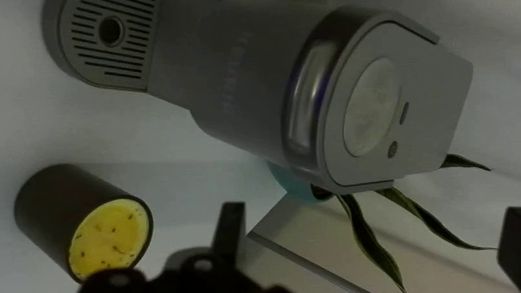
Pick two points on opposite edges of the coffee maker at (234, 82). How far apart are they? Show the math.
True span ≈ 37.9 cm
Edge pixels: (50, 55), (460, 116)
Apparent span = √((460 - 50)² + (116 - 55)²) = 415 px
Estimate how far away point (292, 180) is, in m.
0.724
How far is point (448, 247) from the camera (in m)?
1.146
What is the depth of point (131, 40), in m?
0.462
